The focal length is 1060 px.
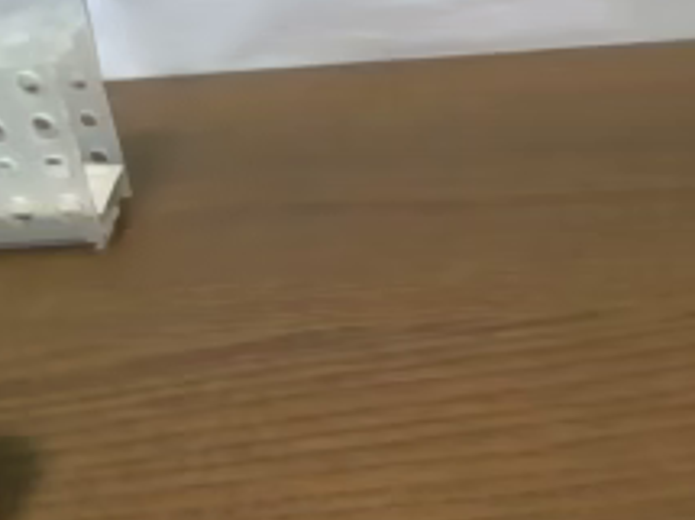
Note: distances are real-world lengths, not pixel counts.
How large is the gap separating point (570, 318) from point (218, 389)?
136mm

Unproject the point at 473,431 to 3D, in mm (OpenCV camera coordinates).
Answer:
(44, 59, 363)

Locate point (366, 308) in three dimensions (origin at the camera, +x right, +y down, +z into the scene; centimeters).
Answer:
(0.9, 2.0, 43.2)

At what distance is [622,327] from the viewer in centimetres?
39.7

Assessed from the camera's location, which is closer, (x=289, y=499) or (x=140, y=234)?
(x=289, y=499)

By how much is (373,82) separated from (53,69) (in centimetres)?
20.9

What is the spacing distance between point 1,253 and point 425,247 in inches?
7.61

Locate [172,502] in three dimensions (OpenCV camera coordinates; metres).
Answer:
(-0.055, 0.079, 0.355)

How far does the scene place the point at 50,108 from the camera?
462mm

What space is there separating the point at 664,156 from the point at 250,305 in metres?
0.213

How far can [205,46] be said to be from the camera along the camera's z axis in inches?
25.36

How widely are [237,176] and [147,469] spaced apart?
0.203m

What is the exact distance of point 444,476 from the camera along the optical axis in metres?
0.347

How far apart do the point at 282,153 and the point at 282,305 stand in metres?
0.135

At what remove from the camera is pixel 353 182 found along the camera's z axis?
1.699 feet

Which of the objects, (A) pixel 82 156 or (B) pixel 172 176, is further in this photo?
(B) pixel 172 176

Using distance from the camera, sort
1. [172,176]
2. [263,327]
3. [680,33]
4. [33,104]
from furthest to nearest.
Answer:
[680,33] > [172,176] > [33,104] > [263,327]

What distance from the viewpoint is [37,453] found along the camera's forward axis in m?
0.385

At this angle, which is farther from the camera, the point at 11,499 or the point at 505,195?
the point at 505,195

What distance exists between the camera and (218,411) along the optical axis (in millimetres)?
391

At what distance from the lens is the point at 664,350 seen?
1.255 ft

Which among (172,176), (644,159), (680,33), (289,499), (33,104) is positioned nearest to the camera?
(289,499)

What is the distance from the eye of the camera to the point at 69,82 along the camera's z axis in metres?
0.475
